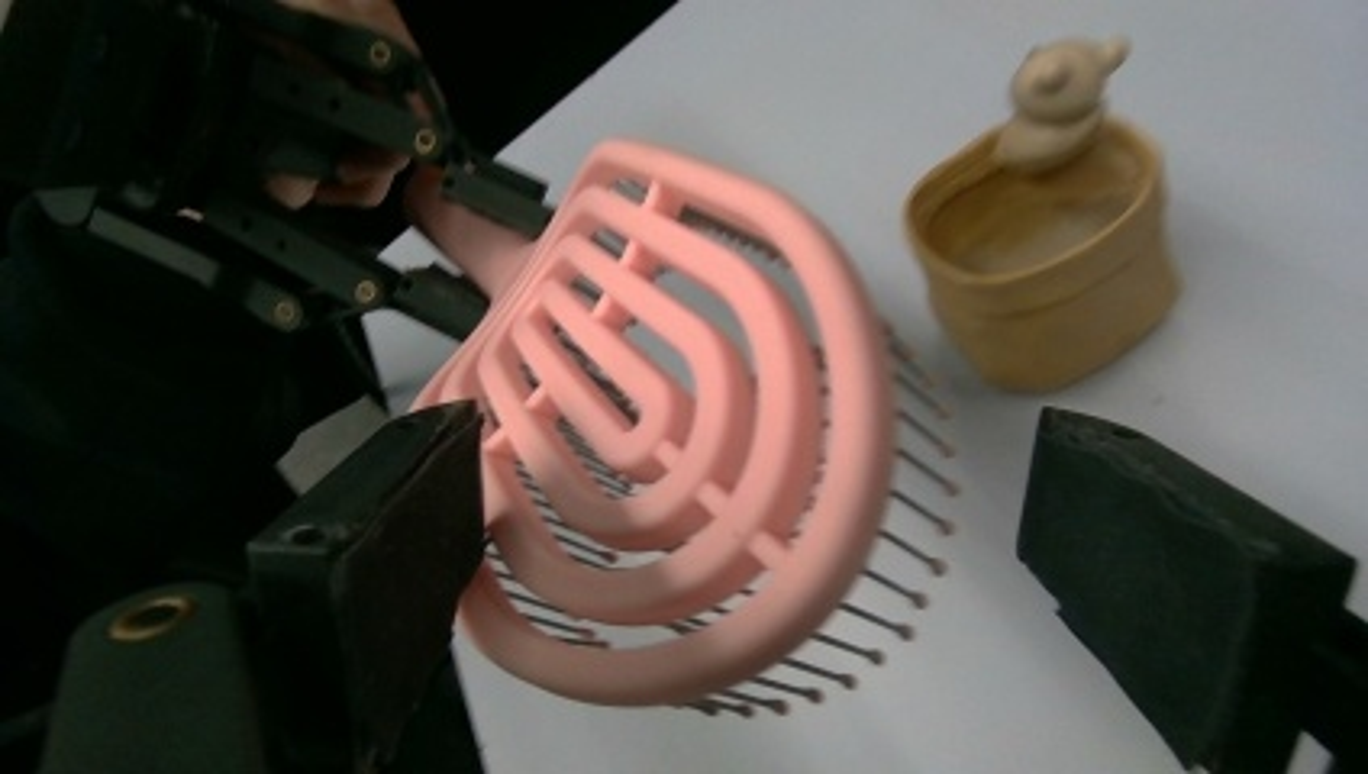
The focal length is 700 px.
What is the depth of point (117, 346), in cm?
29.7
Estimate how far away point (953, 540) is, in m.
0.258
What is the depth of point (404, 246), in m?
0.543
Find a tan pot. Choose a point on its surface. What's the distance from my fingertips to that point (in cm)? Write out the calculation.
Where the fingertips would meet: pixel (738, 427), depth ~ 11.2 cm
Tan pot: pixel (1098, 295), depth ~ 22.2 cm
Forward = object depth - fingertip depth = 22.2 - 11.2 = 11.0 cm
Right of the fingertips ~ 12.3 cm
Down from the fingertips ~ -3.6 cm
Distance = sqrt(forward**2 + right**2 + down**2) = sqrt(11.0**2 + 12.3**2 + (-3.6)**2) = 16.9 cm
